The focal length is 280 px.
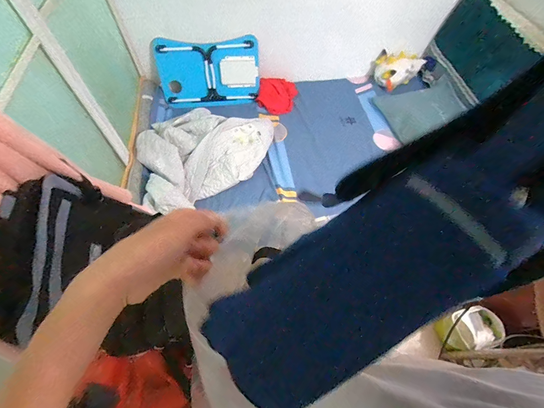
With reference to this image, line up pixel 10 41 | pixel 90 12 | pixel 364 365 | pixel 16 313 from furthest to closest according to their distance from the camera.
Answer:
pixel 90 12
pixel 10 41
pixel 16 313
pixel 364 365

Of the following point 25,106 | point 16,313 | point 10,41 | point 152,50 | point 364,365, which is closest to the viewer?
point 364,365

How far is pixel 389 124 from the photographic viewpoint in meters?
1.75

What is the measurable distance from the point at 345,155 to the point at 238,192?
0.71 meters

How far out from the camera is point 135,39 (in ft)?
5.01

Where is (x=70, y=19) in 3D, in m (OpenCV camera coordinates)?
(-0.823, -0.753, 1.124)

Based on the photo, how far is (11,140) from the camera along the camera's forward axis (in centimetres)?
47.6

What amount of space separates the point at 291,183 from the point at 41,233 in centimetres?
117.2

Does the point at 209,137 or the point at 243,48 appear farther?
the point at 243,48

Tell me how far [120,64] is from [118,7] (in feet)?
1.00

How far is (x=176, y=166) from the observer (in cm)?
140.2

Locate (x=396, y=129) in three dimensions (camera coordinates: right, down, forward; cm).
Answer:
(78.5, -47.1, 173.3)

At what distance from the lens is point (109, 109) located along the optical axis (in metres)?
1.36

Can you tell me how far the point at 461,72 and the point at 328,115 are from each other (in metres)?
0.92

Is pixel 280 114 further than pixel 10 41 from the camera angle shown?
Yes

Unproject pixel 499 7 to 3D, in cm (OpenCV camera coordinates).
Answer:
(114.9, -99.1, 139.1)

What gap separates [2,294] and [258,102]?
1.65 m

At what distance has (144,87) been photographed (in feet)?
5.42

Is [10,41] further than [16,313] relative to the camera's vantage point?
Yes

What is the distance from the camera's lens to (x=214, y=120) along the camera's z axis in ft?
4.94

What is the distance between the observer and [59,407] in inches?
8.22

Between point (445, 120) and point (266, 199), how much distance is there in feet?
3.77

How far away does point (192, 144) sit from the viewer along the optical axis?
1.46m
